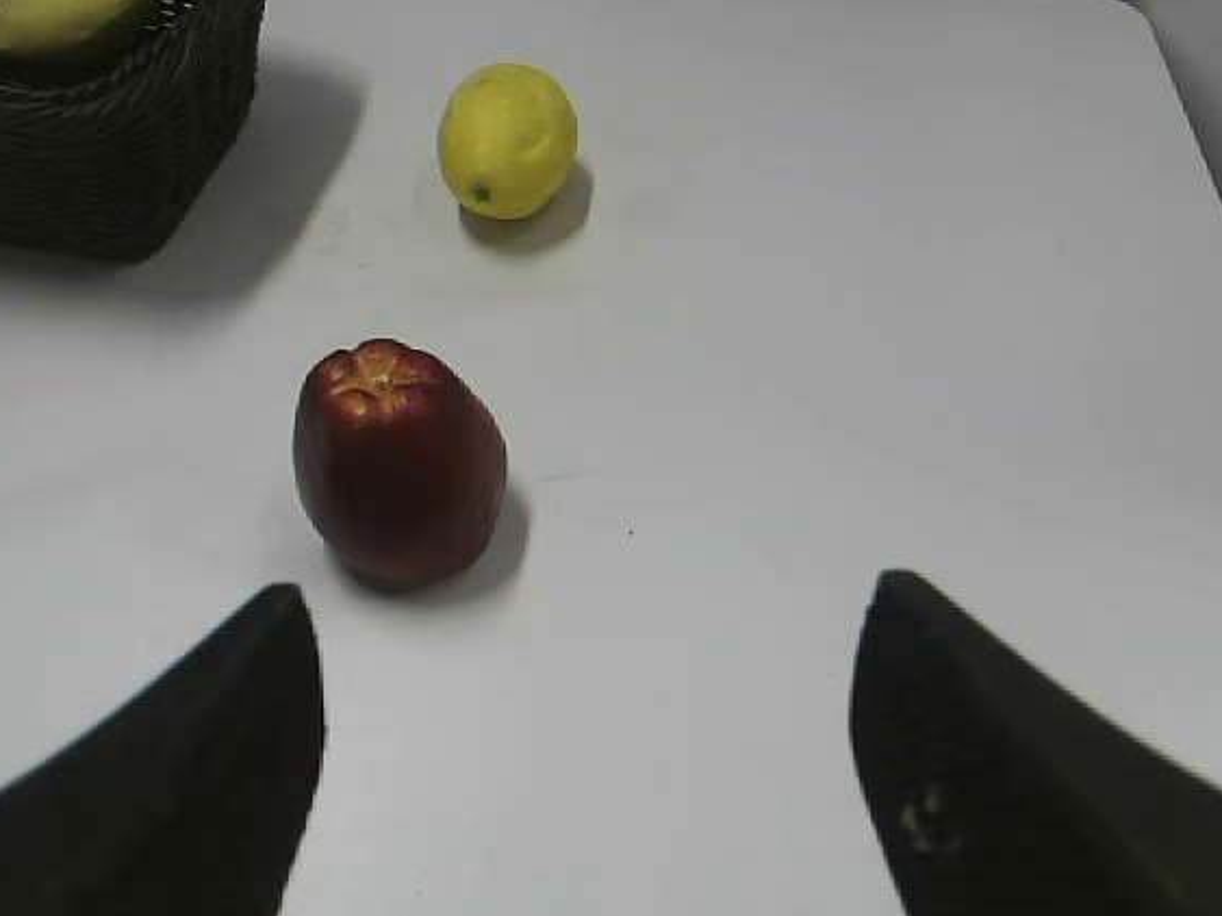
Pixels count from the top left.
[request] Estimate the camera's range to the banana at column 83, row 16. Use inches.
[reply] Approximately 19.0 in
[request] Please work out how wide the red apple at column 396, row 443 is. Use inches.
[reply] Approximately 3.3 in
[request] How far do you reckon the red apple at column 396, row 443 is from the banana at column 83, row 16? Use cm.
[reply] Approximately 29.6 cm
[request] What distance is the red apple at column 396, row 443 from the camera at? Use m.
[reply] Approximately 0.334 m
